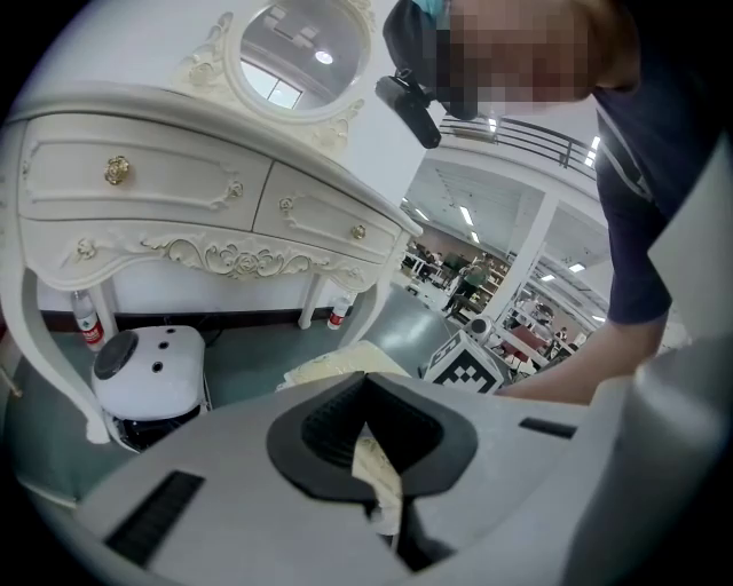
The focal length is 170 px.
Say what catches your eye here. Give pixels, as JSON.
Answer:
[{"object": "white rounded gadget", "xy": [156, 373]}]

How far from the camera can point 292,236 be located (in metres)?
0.297

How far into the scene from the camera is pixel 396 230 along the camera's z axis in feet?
1.485

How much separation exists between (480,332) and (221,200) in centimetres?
242.4

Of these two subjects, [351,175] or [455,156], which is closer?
[351,175]

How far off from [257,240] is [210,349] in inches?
26.20

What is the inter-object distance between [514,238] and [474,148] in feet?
9.025

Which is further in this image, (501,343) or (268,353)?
(501,343)

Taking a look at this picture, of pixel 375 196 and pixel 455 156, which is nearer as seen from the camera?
pixel 375 196

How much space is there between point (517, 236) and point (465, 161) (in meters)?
2.529

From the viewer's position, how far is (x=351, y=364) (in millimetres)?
357

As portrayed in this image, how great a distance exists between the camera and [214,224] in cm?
19.6

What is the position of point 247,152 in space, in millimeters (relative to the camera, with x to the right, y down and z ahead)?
(-157, -185, 170)

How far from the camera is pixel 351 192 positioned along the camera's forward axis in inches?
11.99

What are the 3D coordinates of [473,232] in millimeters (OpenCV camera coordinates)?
(3591, -1845, 4954)

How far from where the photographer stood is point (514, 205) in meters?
2.558

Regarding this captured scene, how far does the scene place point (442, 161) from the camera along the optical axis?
2.639 metres

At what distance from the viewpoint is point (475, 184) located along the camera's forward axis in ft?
9.445
